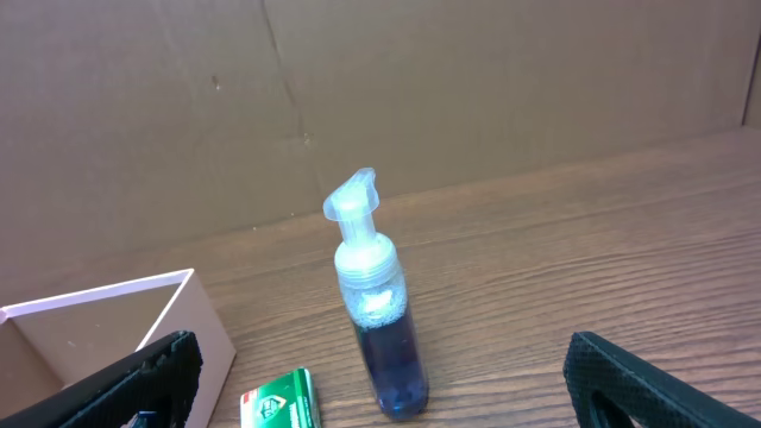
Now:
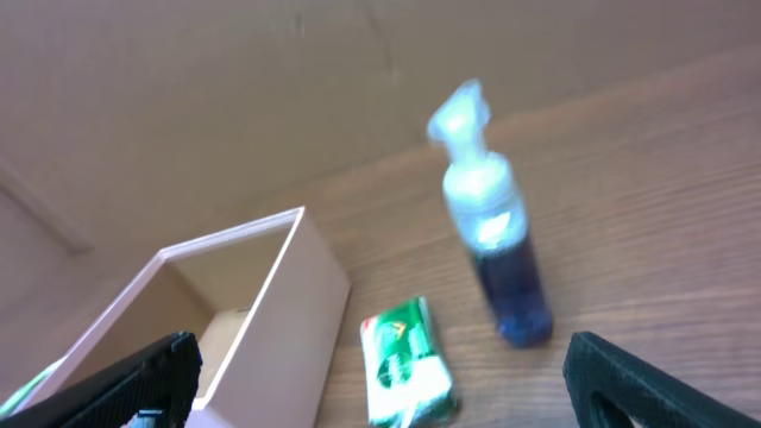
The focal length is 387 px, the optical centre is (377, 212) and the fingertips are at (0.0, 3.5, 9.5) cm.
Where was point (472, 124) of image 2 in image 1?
[363, 208]
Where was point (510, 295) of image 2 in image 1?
[390, 368]
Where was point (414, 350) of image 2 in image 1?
[294, 425]
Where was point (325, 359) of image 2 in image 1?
out of view
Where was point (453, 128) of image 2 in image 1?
[346, 211]
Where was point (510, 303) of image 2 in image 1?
[390, 377]
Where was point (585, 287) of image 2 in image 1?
[458, 360]
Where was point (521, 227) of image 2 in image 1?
[401, 305]
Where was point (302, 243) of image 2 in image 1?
[185, 307]
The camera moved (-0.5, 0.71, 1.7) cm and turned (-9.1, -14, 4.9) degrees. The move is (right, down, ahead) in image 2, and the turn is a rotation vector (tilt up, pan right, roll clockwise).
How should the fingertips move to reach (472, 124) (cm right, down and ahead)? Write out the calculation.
Match in image 1: (363, 208)
Lens distortion: small
Without the rotation = (363, 208) rotated by (9.1, 14, -4.9) degrees = (456, 142)
Disparity in y = 142 − 124 = 18 px
Pixels from centre = 142 − 212 = -70 px
Depth = (focal length × move down − pixels from centre × move ahead) / disparity = (387 × 0.71 − (-70) × 1.7) / 18 = (274.77 − (-119)) / 18 = 393.77 / 18 = 21.9 cm
Right of the camera = (x − centre x) × depth / focal length = (472 − 377) × 21.9 / 387 = 5.4 cm
Down from the camera = (y − centre y) × depth / focal length = (124 − 212) × 21.9 / 387 = -5.0 cm
From the fingertips = (right, down, depth) − fingertips = (5.4, -5.0, 21.9) − (0.0, 3.5, 9.5) = (5.4, -8.5, 12.4) cm
If I closed now, would that point be between the fingertips? no
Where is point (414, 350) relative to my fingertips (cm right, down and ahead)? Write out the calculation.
Match in image 1: (294, 425)
Lens distortion: small
Without the rotation = (294, 425) rotated by (9.1, 14, -4.9) degrees = (407, 350)
Disparity in x = 407 − 414 = -7 px, too small to triangulate
Depth by eye ≈ 26.9 cm
Right of the camera = (x − centre x) × depth / focal length = (414 − 377) × 26.9 / 387 = 2.6 cm
Down from the camera = (y − centre y) × depth / focal length = (350 − 212) × 26.9 / 387 = 9.6 cm
From the fingertips = (right, down, depth) − fingertips = (2.6, 9.6, 26.9) − (0.0, 3.5, 9.5) = (2.6, 6.1, 17.4) cm
If I closed now, would that point be between the fingertips? no
